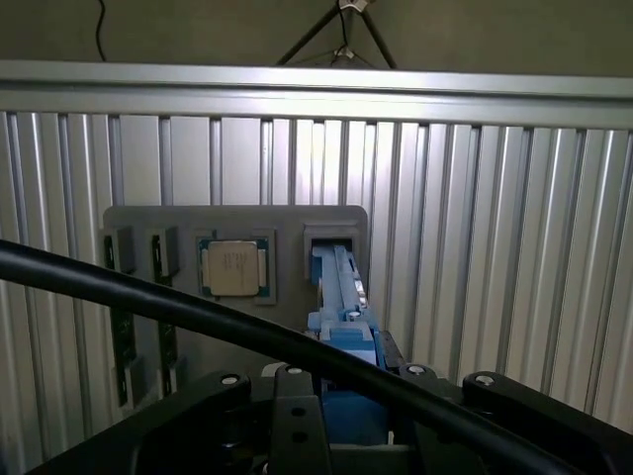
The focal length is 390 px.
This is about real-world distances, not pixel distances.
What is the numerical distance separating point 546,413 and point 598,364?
12.19 inches

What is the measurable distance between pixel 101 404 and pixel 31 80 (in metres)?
0.270

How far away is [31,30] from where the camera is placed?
1.092 m

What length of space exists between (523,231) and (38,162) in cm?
38.8

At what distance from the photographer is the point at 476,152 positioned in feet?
0.990

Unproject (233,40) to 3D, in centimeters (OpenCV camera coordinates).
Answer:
(-23.1, -56.9, 108.9)

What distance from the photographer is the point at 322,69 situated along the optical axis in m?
0.290

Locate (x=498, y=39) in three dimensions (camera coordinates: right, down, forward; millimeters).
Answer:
(523, -580, 1102)

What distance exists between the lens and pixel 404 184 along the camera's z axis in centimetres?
30.3

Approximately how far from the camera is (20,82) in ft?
0.963

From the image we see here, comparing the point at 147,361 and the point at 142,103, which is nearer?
the point at 142,103

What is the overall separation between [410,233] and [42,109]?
11.86 inches

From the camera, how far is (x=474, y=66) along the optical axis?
1110 mm

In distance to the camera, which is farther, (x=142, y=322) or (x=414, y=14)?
(x=414, y=14)

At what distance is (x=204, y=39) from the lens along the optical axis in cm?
108.9

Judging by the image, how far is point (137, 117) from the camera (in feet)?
0.970

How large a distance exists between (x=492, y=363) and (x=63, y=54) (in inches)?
52.23

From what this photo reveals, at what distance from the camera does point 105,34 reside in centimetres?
108.9

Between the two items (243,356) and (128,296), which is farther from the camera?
(243,356)

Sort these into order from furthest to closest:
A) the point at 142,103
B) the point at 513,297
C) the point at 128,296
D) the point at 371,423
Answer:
the point at 513,297
the point at 142,103
the point at 371,423
the point at 128,296

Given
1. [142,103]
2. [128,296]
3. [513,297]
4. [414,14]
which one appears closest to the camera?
[128,296]

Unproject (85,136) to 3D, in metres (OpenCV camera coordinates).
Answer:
(-0.179, -0.082, 0.298)

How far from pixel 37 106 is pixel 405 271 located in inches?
12.34
